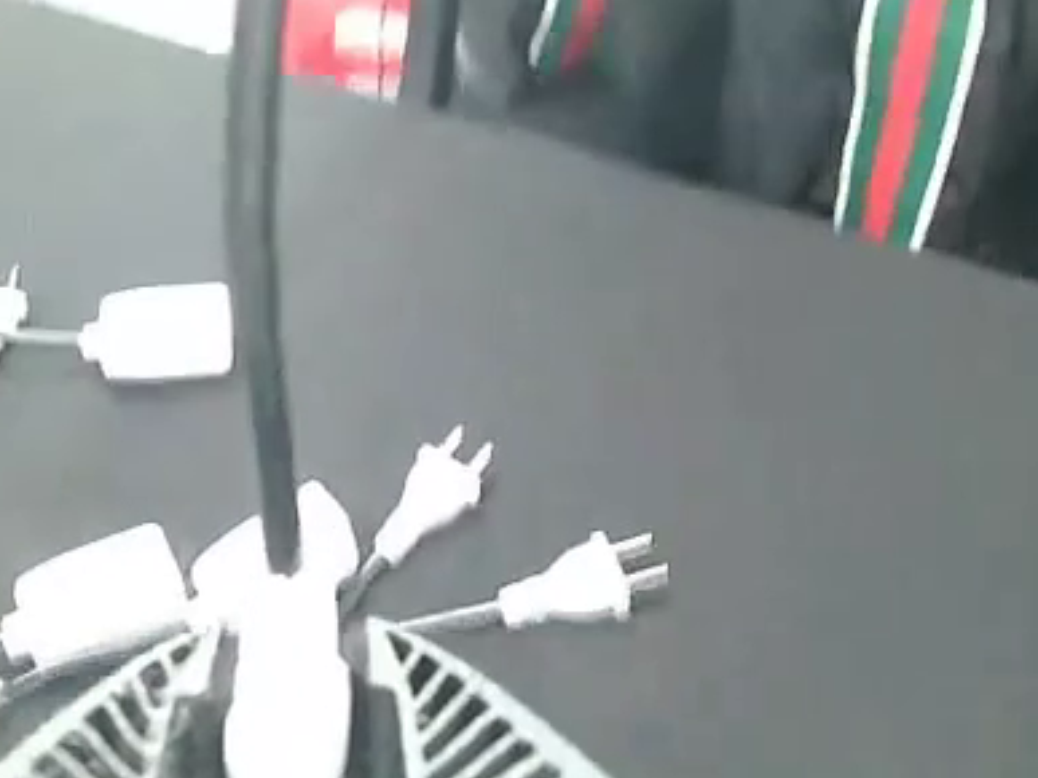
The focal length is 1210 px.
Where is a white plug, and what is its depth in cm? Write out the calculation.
Location: (588, 583)
Edge pixels: (508, 585), (666, 570)
Size in pixels = √((666 - 508)² + (585 - 570)²) = 159 px
True size ≈ 4.9 cm
Distance = focal length · true size / size in pixels = 1210 · 4.9 / 159 = 37.3 cm
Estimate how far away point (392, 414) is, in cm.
42.4
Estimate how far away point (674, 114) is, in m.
0.57
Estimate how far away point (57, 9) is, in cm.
60.2
